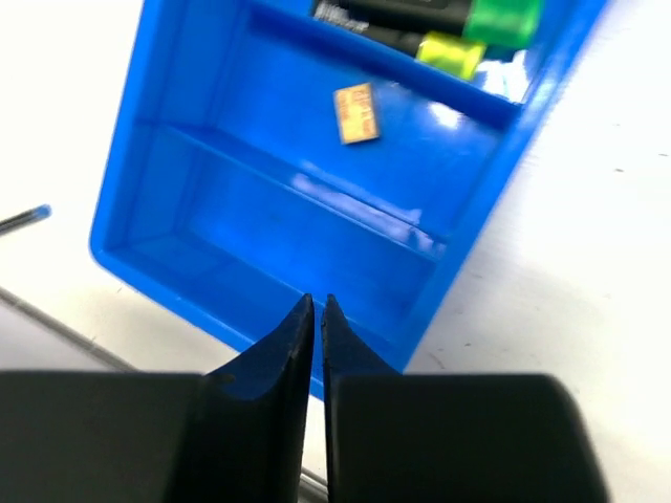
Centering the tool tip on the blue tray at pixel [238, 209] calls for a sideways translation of 6.6 cm to the left.
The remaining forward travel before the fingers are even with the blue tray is 13.7 cm.
